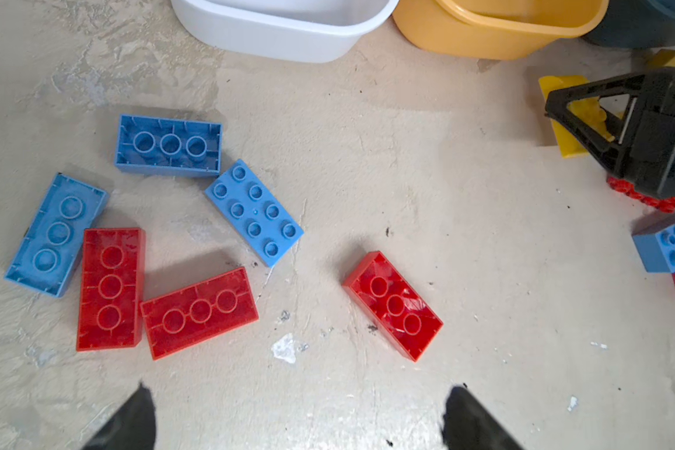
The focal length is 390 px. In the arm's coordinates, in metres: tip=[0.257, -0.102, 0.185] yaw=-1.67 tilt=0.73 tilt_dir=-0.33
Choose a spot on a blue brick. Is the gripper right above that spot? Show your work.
Blue brick: pixel (70, 208)
Going straight down, the gripper lands at: (242, 328)
Error right in the picture ~ -0.107 m
Error up in the picture ~ 0.070 m
Picture right, in the arm's axes = (cos(yaw), sin(yaw)) = (cos(-1.67), sin(-1.67)) = (-0.099, -0.995)
Picture up, in the arm's axes = (-sin(yaw), cos(yaw)) = (0.995, -0.099)
Move = error right * picture right + error up * picture up = -0.107 * (-0.099, -0.995) + 0.070 * (0.995, -0.099) = (0.080, 0.100) m
Goal = tip + move = (0.257, -0.102) + (0.080, 0.100) = (0.337, -0.002) m
Distance to move = sqrt(0.080**2 + 0.100**2) = 0.128 m
Lined up (within 0.02 m)? 0.128 >= 0.02, so no
